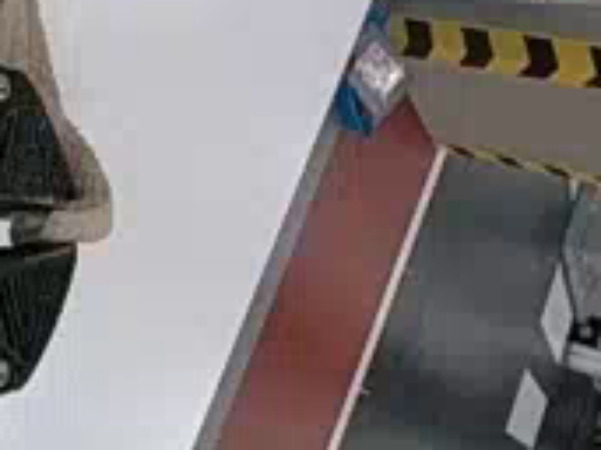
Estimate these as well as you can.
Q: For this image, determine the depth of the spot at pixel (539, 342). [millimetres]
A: 6521 millimetres
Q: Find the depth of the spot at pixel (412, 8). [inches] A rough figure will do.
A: 90 inches
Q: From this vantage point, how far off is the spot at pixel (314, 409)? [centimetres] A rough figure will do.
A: 268 centimetres
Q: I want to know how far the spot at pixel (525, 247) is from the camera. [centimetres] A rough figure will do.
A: 511 centimetres
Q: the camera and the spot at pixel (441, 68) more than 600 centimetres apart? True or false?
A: False
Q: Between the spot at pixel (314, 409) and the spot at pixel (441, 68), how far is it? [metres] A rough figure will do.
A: 1.24 metres
